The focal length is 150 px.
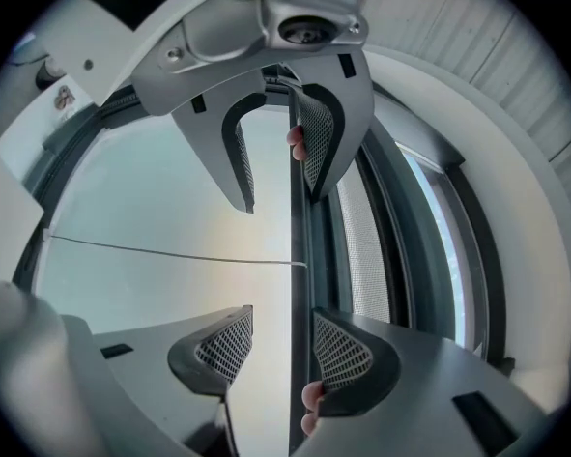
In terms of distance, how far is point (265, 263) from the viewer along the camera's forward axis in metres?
0.177

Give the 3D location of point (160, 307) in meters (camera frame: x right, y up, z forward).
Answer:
(-0.156, -0.097, 0.132)

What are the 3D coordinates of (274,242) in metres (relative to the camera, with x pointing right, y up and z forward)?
(-0.014, -0.018, 0.188)

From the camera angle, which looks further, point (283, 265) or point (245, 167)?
point (283, 265)

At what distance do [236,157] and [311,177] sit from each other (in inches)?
2.46

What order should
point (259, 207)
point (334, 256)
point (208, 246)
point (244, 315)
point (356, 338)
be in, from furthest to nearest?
point (259, 207), point (208, 246), point (334, 256), point (244, 315), point (356, 338)

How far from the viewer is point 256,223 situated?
19.3 centimetres

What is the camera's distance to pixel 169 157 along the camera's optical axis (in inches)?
8.60

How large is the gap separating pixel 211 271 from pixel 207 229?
2.20 inches

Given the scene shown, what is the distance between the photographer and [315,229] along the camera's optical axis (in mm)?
124

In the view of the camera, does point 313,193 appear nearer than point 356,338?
No

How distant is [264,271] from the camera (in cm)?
17.4

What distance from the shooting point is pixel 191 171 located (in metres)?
0.212

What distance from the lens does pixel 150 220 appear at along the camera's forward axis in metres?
0.168

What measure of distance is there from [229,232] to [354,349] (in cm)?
17.5

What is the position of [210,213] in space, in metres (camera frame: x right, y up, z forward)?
(-0.104, 0.022, 0.187)

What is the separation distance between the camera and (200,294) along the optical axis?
0.489 ft

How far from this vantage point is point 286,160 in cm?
25.3

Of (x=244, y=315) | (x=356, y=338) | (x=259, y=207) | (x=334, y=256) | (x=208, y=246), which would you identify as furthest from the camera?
(x=259, y=207)

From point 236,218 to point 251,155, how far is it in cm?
13.3

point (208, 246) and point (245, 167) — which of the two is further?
point (208, 246)

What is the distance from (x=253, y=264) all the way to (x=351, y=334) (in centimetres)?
13.7

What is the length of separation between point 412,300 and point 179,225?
0.268 metres
